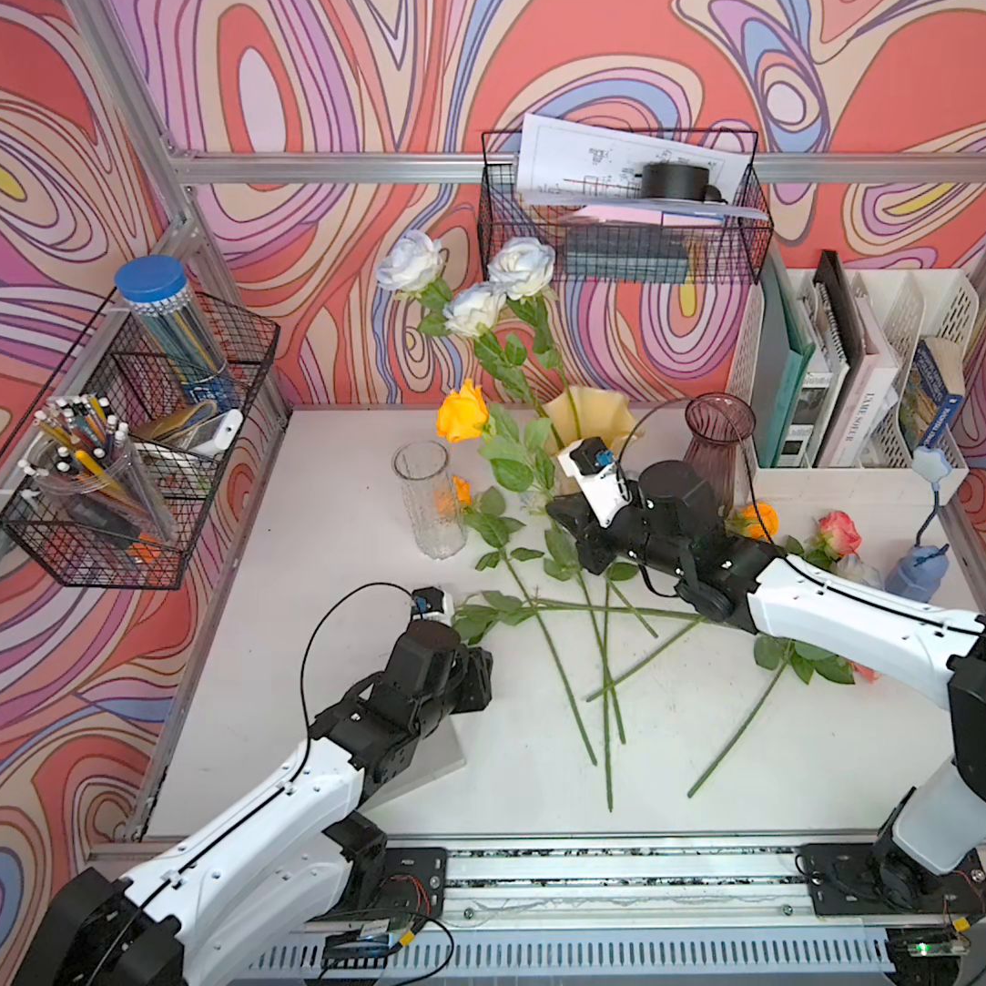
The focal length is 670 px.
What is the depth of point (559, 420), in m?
0.930
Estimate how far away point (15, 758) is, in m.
0.673
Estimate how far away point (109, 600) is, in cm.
82.7
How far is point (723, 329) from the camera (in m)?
1.150
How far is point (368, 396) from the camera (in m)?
1.249
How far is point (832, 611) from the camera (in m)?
0.547
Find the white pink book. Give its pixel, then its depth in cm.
(874, 373), 89.3 cm
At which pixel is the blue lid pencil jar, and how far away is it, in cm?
(157, 287), 70.1 cm
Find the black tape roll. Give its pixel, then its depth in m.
(691, 180), 0.837 m
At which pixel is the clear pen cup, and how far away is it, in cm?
(79, 453), 57.6 cm
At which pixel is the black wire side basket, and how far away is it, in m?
(107, 479), 0.625 m
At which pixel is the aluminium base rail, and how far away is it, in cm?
(543, 916), 73.5 cm
